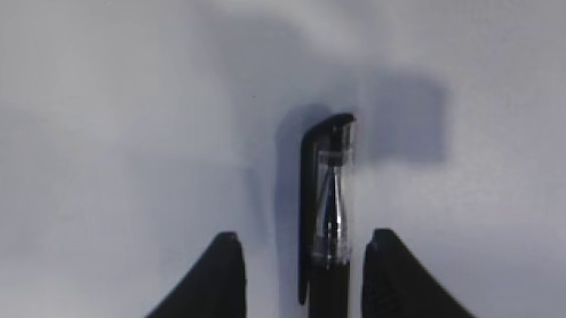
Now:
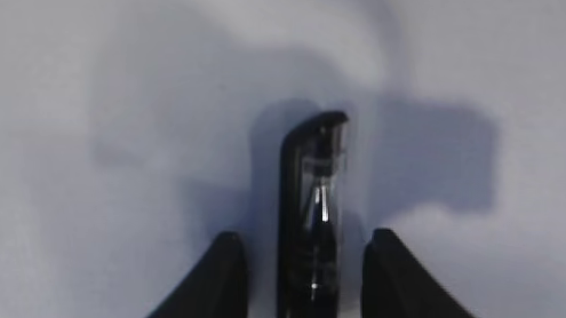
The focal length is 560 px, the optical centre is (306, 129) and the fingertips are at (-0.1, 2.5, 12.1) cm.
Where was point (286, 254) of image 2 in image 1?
[305, 231]
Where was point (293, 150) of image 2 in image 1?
[311, 145]
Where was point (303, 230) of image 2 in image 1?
[319, 211]
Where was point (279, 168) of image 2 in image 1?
[300, 160]
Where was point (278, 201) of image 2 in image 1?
[299, 188]
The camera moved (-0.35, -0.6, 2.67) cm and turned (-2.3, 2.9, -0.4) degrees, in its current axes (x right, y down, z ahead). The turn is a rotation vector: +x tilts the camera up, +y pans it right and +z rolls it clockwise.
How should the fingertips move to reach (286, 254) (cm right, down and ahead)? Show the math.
Match in image 1: (305, 231)
Lens distortion: small
Without the rotation = (305, 231) rotated by (2.3, -2.9, 0.4) degrees = (276, 208)
Disparity in y = 208 - 254 = -46 px
Pixels from centre = 208 - 129 = 79 px
Depth = (focal length · move down - pixels from centre · move ahead) / disparity = (560 · (-0.6) - 79 · 2.67) / (-46) = (-336 - 210.93) / (-46) = -546.93 / (-46) = 11.9 cm
Right of the camera = (x - centre x) · depth / focal length = (286 - 306) · 11.9 / 560 = -0.4 cm
Down from the camera = (y - centre y) · depth / focal length = (254 - 129) · 11.9 / 560 = 2.7 cm
Offset = (right, down, depth) - fingertips = (-0.4, 2.7, 11.9) - (-0.1, 2.5, 12.1) = (-0.3, 0.2, -0.2) cm
Between the fingers? yes
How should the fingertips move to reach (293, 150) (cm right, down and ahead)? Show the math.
Match in image 1: (311, 145)
Lens distortion: small
Without the rotation = (311, 145) rotated by (2.3, -2.9, 0.4) degrees = (283, 122)
Disparity in y = 122 - 150 = -28 px
Pixels from centre = 122 - 129 = -7 px
Depth = (focal length · move down - pixels from centre · move ahead) / disparity = (560 · (-0.6) - (-7) · 2.67) / (-28) = (-336 - (-18.69)) / (-28) = -317.31 / (-28) = 11.3 cm
Right of the camera = (x - centre x) · depth / focal length = (293 - 306) · 11.3 / 560 = -0.3 cm
Down from the camera = (y - centre y) · depth / focal length = (150 - 129) · 11.3 / 560 = 0.4 cm
Offset = (right, down, depth) - fingertips = (-0.3, 0.4, 11.3) - (-0.1, 2.5, 12.1) = (-0.2, -2.1, -0.8) cm
Between the fingers? no
